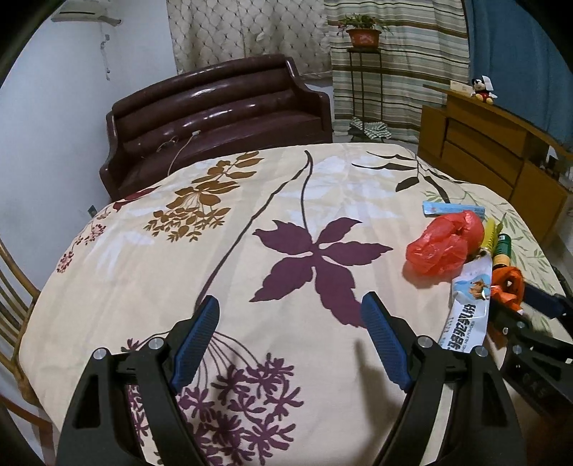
**Report the depth value at pixel (180, 151).**
Estimated at 137.4 centimetres.

**Need depth of pixel (246, 332) from the camera.**
About 15.0 centimetres.

**Pixel (190, 329): more than 10 centimetres from the lens or not?**
nope

